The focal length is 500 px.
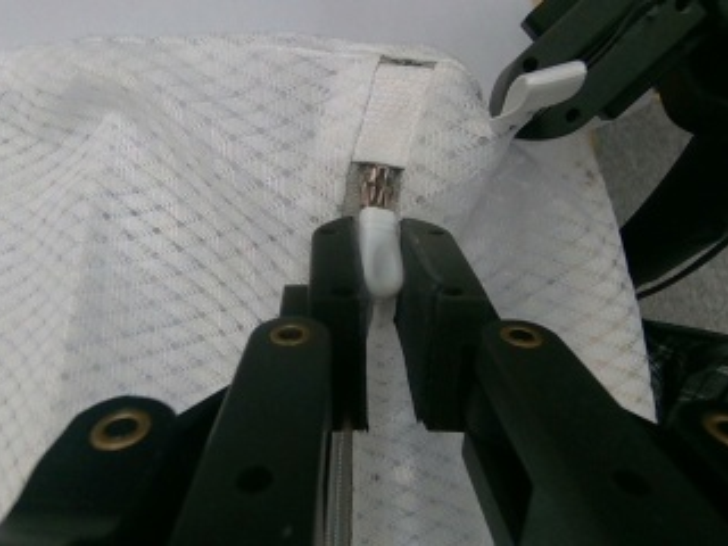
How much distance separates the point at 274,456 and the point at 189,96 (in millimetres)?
105

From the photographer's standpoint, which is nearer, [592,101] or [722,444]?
[722,444]

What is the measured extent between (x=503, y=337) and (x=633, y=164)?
4.189ft

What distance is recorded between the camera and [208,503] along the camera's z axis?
0.152 ft

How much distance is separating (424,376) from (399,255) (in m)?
0.028

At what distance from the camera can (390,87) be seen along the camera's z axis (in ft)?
0.363

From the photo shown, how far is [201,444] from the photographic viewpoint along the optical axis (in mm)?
63

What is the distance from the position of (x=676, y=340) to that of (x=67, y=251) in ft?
1.129

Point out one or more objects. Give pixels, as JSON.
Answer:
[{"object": "white mesh bag", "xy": [87, 228]}]

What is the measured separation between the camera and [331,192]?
0.379ft

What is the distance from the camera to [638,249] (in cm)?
36.6

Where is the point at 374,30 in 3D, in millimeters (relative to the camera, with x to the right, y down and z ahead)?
(4, -103, 209)

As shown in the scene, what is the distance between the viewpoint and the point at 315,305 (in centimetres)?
8.1

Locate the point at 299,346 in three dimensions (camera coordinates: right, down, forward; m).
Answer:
(-0.010, 0.011, 0.072)

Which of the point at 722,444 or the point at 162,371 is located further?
the point at 162,371

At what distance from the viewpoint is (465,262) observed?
0.091 m

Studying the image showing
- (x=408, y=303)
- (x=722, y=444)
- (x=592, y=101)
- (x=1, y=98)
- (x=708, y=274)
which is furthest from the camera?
(x=708, y=274)

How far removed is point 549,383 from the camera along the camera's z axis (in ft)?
0.210
